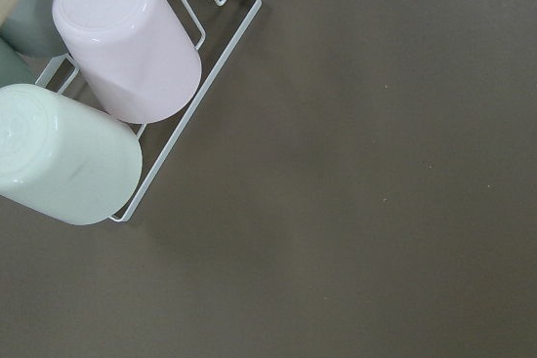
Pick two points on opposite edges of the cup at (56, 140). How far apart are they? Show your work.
Real span ≈ 6.2 cm
Endpoints: (30, 206), (73, 101)
Span in the image = √((73 - 30)² + (206 - 101)²) = 113 px
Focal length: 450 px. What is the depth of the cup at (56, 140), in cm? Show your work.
Distance = focal length · real span / span in the image = 450 · 6.2 / 113 = 24.7 cm
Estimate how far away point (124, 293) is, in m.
0.367
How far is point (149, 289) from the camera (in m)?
0.367
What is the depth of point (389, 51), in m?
0.392
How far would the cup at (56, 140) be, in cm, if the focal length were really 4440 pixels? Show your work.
Distance = focal length · real span / span in the image = 4440 · 6.2 / 113 = 243.6 cm
